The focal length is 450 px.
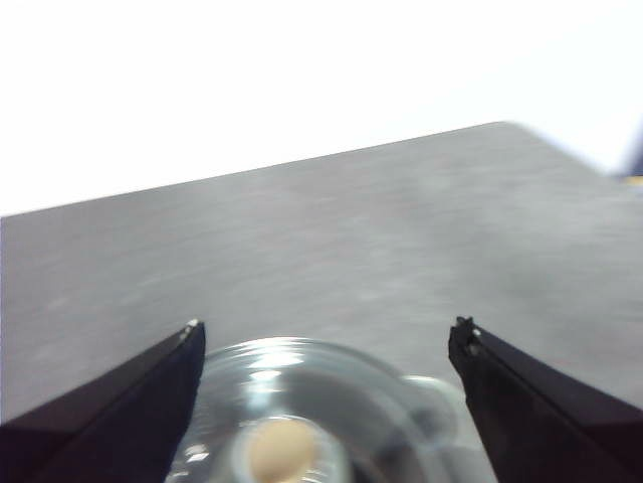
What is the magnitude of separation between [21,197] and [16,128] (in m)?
0.103

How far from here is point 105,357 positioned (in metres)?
0.481

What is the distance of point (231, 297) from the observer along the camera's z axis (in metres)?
0.565

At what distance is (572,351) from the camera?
562 mm

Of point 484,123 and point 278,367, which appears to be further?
point 484,123

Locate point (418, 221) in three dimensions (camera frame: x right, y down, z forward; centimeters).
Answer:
(14.3, -3.3, 73.3)

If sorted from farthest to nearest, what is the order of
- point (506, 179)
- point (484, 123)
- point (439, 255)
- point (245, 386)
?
point (484, 123) → point (506, 179) → point (439, 255) → point (245, 386)

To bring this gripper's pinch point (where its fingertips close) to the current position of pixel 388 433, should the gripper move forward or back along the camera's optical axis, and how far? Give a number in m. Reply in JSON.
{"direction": "forward", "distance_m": 0.207}

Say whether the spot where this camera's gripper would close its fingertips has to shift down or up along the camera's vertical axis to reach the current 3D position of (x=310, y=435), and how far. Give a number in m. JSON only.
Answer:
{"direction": "down", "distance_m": 0.076}

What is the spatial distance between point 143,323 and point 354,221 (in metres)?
0.340

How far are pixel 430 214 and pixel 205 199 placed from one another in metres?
0.364

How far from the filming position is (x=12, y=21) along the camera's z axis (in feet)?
1.649

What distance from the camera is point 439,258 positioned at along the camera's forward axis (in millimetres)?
670

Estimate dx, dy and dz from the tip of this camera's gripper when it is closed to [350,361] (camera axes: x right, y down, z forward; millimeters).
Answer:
(16, 66, 221)

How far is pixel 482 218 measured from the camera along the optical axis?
760mm

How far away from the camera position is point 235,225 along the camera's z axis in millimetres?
675

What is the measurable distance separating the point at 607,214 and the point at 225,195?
0.663m

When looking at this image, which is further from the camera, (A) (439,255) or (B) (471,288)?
(A) (439,255)

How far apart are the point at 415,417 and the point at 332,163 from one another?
1.910ft

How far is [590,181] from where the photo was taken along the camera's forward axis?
0.896 meters

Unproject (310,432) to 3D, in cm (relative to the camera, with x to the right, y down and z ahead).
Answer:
(-1.0, 10.2, 24.6)

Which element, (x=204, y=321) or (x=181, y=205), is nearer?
(x=204, y=321)

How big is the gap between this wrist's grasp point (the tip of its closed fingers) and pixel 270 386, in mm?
241

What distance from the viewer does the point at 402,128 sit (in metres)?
0.924

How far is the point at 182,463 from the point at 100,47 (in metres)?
0.493

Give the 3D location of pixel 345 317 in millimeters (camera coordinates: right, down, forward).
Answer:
(19, 93, 562)

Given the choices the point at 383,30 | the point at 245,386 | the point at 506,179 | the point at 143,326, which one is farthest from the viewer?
the point at 506,179
